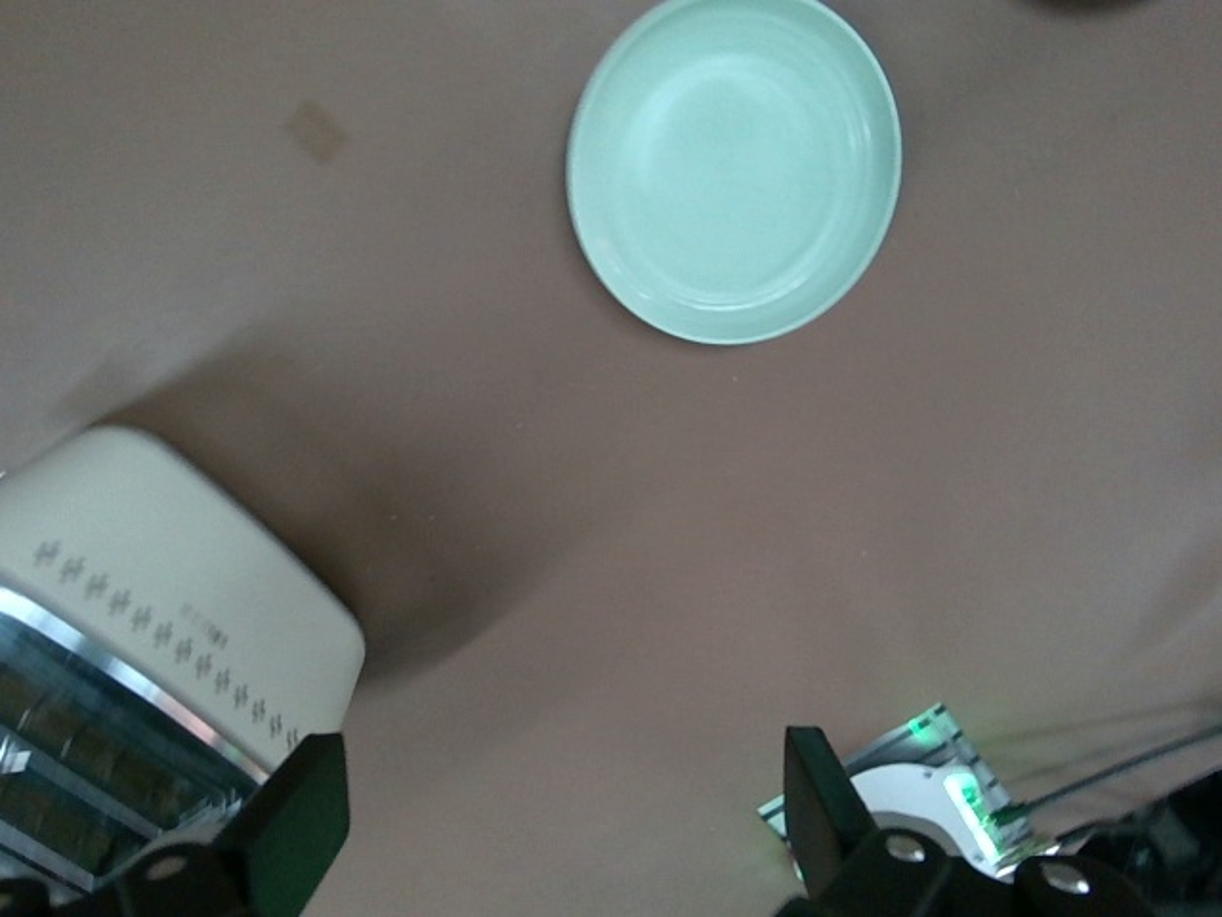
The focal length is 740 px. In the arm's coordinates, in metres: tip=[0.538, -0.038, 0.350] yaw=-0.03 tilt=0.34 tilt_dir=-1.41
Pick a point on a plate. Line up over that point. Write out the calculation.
Plate: pixel (736, 134)
Where the gripper would land: (563, 342)
Offset right in the picture ≈ 0.109 m
Offset up in the picture ≈ 0.124 m
Picture right, in the arm's axes = (cos(yaw), sin(yaw)) = (cos(-0.03), sin(-0.03)) = (1.000, -0.030)
Picture up, in the arm's axes = (-sin(yaw), cos(yaw)) = (0.030, 1.000)
Move = offset right · picture right + offset up · picture up = 0.109 · (1.000, -0.030) + 0.124 · (0.030, 1.000) = (0.113, 0.121) m
Goal = tip + move = (0.538, -0.038) + (0.113, 0.121) = (0.651, 0.083) m
Distance to move = √(0.113² + 0.121²) = 0.166 m
Lined up before the move (within 0.02 m)? 0.166 ≥ 0.02, so no
